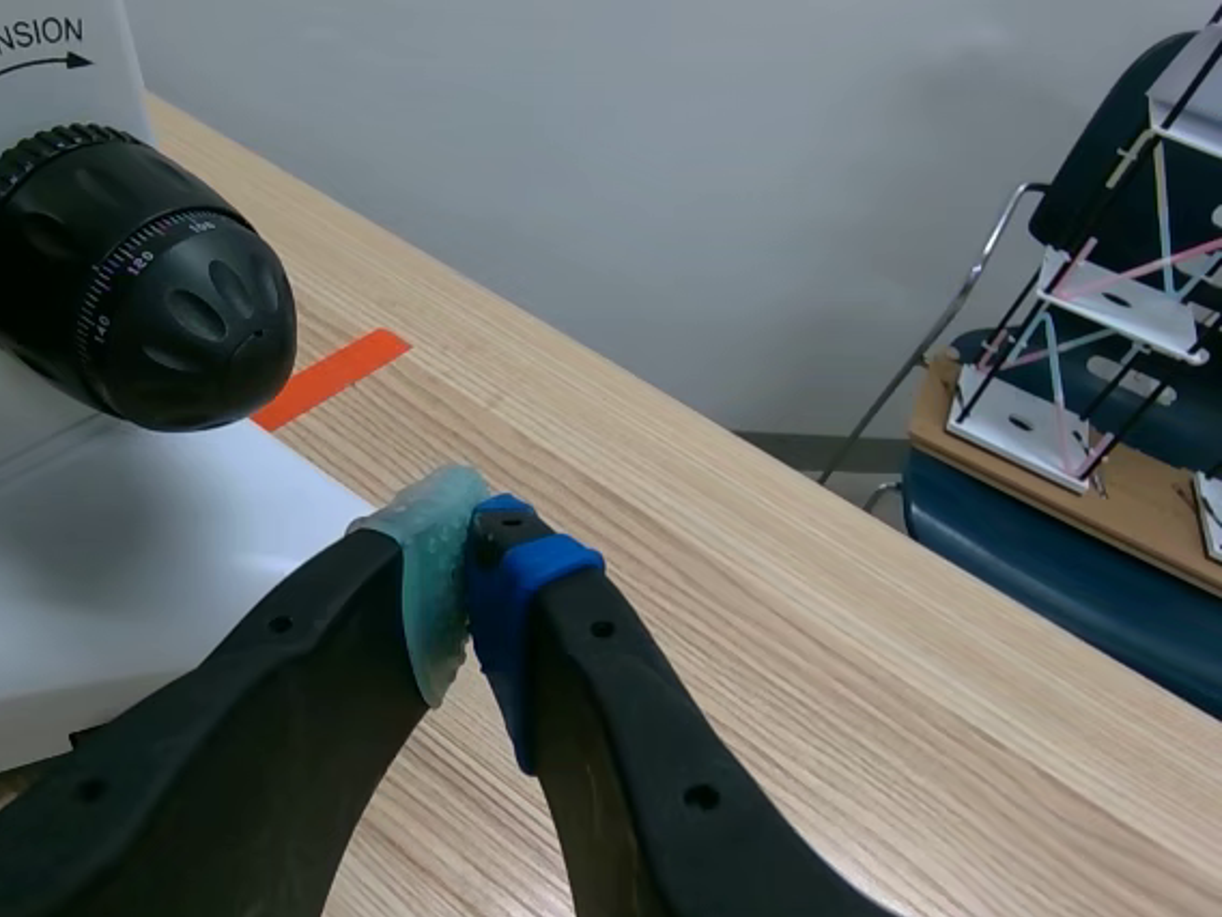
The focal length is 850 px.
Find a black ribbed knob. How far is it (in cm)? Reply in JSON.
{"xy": [128, 283], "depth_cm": 15.8}
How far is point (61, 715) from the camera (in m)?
0.21
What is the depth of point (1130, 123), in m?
0.88
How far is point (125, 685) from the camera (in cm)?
21.3
